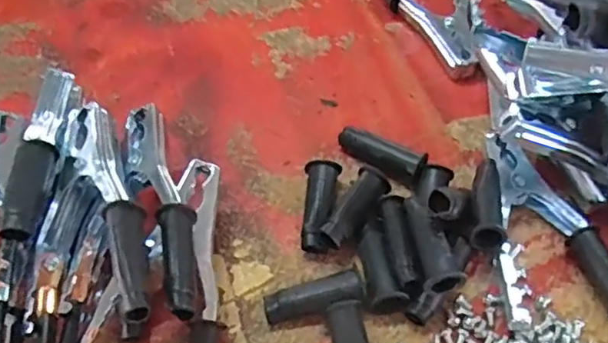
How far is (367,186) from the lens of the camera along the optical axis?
40.4 cm

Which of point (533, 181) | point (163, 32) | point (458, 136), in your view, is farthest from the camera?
point (163, 32)

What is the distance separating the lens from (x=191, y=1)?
528 mm

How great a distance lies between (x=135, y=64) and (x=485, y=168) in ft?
0.934

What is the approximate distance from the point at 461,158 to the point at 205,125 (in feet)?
0.627

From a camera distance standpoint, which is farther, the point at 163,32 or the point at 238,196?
the point at 163,32

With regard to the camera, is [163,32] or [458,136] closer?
[458,136]

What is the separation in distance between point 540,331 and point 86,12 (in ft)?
1.434

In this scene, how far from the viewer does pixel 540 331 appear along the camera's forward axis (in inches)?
14.11

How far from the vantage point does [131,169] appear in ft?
1.186

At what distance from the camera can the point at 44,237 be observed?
1.112ft

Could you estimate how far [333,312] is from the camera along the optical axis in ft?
1.144

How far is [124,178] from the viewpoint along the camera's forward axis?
1.168 ft

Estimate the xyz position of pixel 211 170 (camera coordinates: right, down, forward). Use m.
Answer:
(-0.058, -0.001, 0.372)

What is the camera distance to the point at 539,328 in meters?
0.360

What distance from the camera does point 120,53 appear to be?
19.28 inches

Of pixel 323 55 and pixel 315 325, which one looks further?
pixel 323 55

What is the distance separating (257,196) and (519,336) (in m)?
0.188

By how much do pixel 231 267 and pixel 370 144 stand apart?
129mm

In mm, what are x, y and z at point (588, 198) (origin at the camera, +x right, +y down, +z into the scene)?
(191, 18, 401)

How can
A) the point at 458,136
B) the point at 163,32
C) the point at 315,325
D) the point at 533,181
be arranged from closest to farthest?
the point at 315,325 → the point at 533,181 → the point at 458,136 → the point at 163,32

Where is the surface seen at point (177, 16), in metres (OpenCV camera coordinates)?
(-0.110, -0.135, 0.516)

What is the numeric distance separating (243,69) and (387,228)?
188mm
